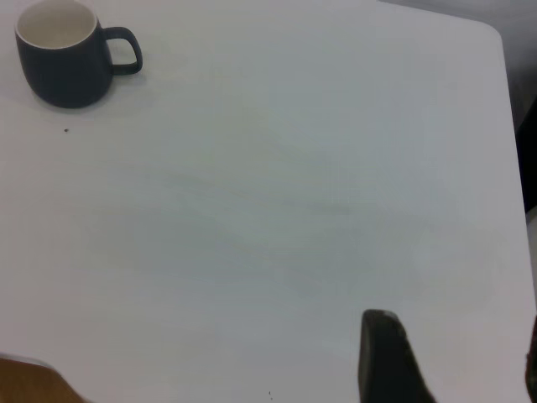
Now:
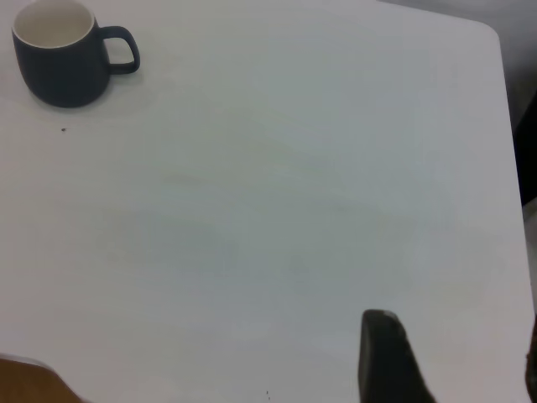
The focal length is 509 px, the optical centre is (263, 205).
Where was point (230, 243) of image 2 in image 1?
[232, 244]
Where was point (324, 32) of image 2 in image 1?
[326, 32]
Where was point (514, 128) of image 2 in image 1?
[517, 128]
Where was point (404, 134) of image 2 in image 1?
[405, 135]
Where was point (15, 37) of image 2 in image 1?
[18, 37]
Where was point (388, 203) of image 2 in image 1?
[390, 204]
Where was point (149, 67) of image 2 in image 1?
[152, 68]
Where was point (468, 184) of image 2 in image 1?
[470, 184]
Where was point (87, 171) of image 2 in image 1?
[90, 172]
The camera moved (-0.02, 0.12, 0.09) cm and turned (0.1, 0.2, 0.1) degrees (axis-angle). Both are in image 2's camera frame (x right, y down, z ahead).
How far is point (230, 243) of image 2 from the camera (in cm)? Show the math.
Same point in image 1: (232, 244)
Lens distortion: small
Without the rotation = (232, 244) rotated by (-0.1, -0.2, -0.1) degrees = (230, 245)
Shift in y = 245 - 243 = 2 px, too small to triangulate
Depth by eye ~ 50.1 cm
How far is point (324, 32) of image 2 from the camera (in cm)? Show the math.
Same point in image 1: (326, 32)
Lens distortion: small
Without the rotation = (326, 32) rotated by (-0.1, -0.2, -0.1) degrees = (324, 33)
Shift in y = 33 - 32 = 1 px, too small to triangulate
Depth by eye ~ 66.5 cm
